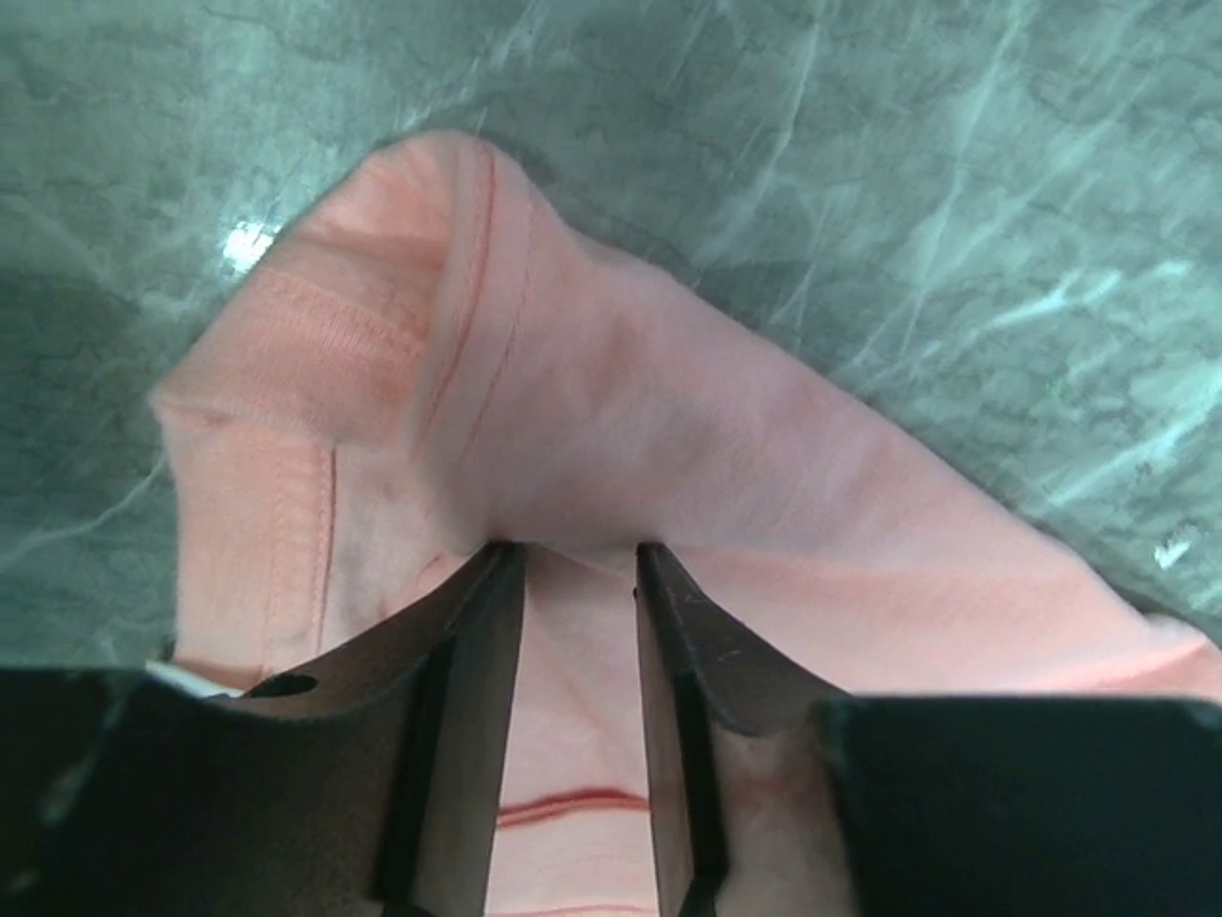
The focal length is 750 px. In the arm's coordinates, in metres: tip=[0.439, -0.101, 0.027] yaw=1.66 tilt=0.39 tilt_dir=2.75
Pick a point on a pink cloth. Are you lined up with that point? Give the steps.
Pink cloth: at (440, 373)
Spot straight below the gripper: (572, 525)
Offset right in the picture ≈ -0.024 m
Offset up in the picture ≈ 0.036 m
Picture right, in the arm's axes = (cos(yaw), sin(yaw)) = (cos(1.66), sin(1.66)) = (-0.089, 0.996)
Picture up, in the arm's axes = (-sin(yaw), cos(yaw)) = (-0.996, -0.089)
Move = offset right × picture right + offset up × picture up = -0.024 × (-0.089, 0.996) + 0.036 × (-0.996, -0.089) = (-0.034, -0.027) m
New position = tip + move = (0.439, -0.101) + (-0.034, -0.027) = (0.405, -0.128) m
Length of the move = √((-0.034)² + (-0.027)²) = 0.043 m
Lined up (within 0.02 m)? 0.043 ≥ 0.02, so no
